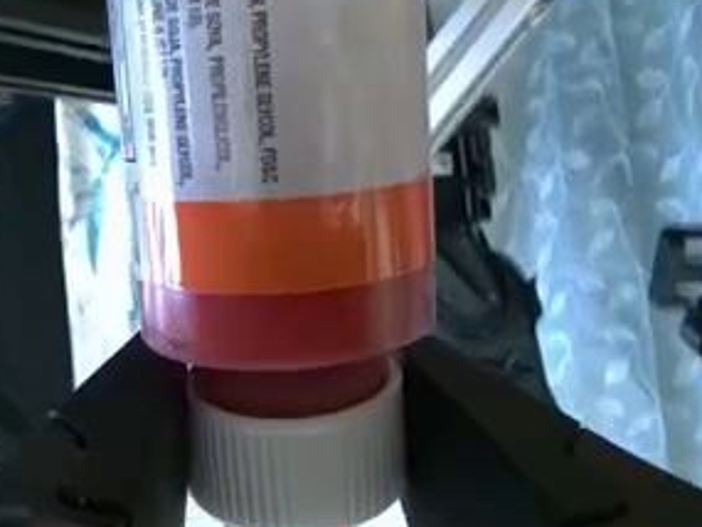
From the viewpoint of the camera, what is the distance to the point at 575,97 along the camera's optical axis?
2.532m

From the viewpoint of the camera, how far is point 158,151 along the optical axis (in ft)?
0.267

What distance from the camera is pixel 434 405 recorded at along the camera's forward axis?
0.091 metres

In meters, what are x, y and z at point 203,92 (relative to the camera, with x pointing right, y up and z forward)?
(-0.015, 0.017, 0.078)

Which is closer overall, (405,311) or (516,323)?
(405,311)

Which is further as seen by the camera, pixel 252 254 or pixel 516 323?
pixel 516 323

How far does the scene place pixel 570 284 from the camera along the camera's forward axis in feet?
8.956

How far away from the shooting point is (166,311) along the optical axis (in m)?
0.084

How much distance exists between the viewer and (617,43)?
2334mm

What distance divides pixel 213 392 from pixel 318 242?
2.2 cm

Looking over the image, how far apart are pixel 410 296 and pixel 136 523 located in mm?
39

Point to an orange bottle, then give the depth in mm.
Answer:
(262, 65), 77 mm

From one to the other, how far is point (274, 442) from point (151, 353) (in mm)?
17

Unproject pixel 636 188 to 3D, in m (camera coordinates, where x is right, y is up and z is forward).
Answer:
(0.804, 0.220, 2.430)

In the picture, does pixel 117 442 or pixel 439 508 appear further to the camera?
pixel 439 508

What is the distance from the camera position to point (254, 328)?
8.1cm

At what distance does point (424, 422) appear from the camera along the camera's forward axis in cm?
9.5
